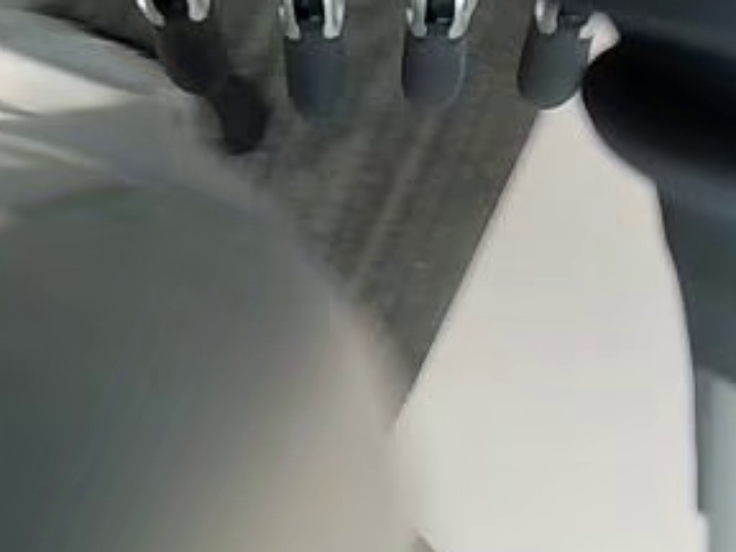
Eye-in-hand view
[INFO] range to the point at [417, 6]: 14.8 centimetres
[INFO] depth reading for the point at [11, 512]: 14.1 centimetres
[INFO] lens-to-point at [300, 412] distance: 20.6 centimetres
